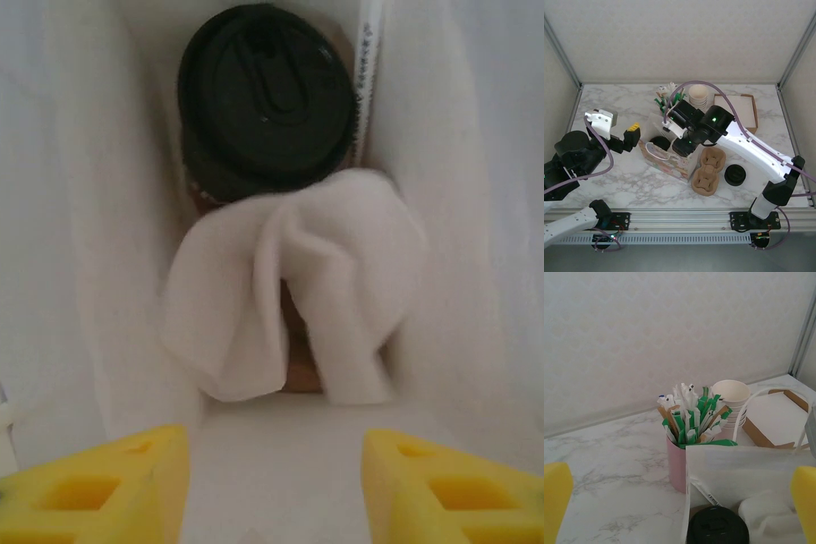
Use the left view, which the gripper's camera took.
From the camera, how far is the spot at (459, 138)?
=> around 142 mm
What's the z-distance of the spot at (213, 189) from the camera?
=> around 219 mm
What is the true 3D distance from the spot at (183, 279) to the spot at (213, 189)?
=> around 48 mm
